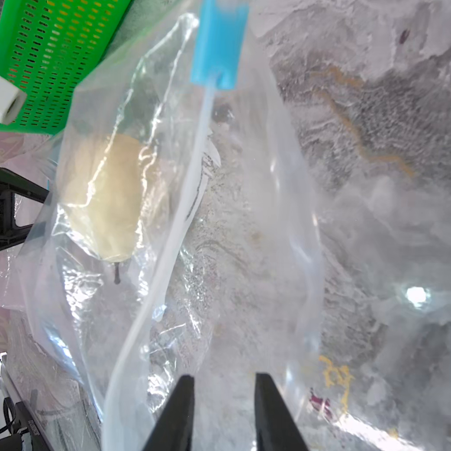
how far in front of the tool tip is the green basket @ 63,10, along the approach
Around 26.5 cm forward.
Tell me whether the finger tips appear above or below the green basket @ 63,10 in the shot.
The finger tips appear below the green basket @ 63,10 in the shot.
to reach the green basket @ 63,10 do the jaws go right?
No.
